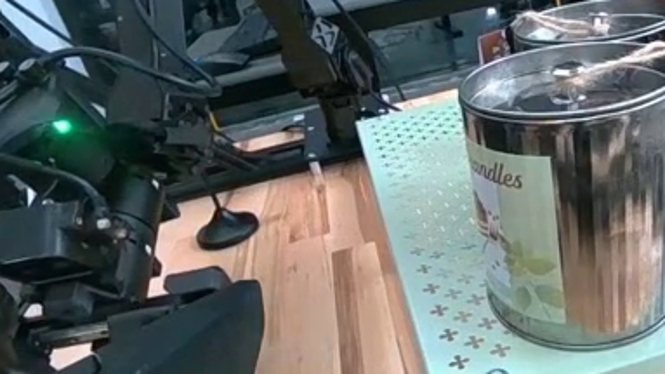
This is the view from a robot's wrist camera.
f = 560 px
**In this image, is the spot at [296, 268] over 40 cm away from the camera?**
Yes

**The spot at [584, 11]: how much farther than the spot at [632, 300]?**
6.8 cm

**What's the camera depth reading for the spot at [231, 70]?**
114.8 cm

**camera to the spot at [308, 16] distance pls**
69.1 cm

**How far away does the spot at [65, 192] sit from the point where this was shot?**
39.9 cm

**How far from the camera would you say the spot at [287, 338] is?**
47.0 cm

